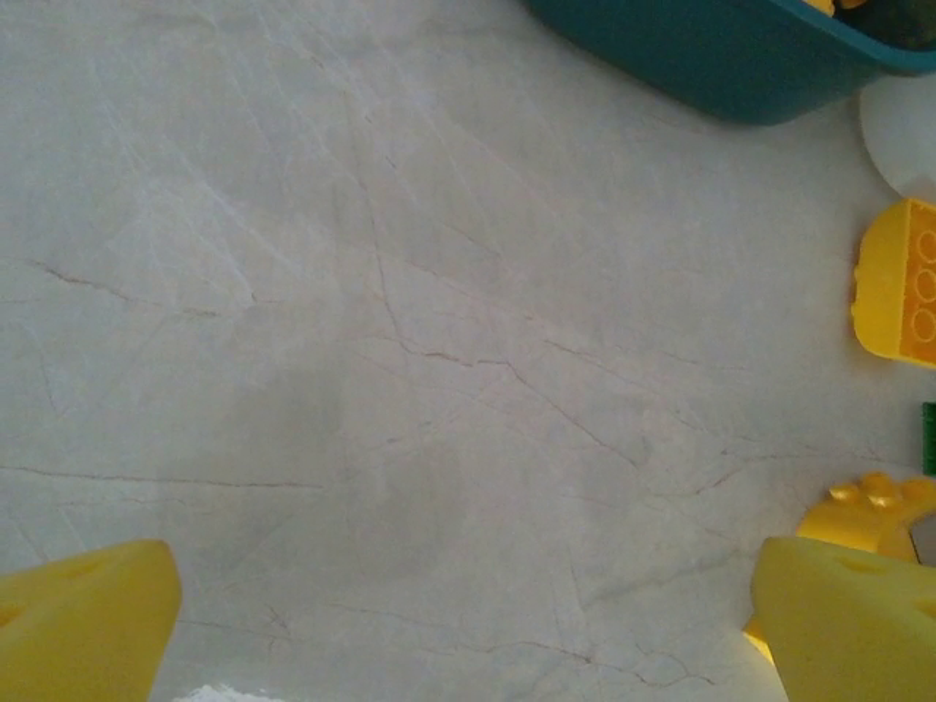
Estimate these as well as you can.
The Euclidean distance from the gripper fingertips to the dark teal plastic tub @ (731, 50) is eighteen centimetres.
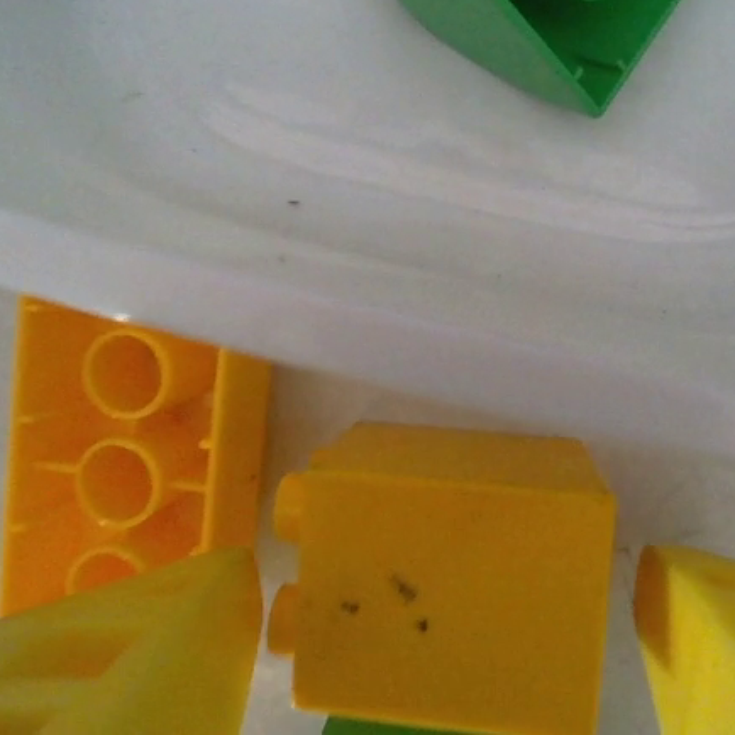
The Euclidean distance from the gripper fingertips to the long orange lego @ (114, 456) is five centimetres.
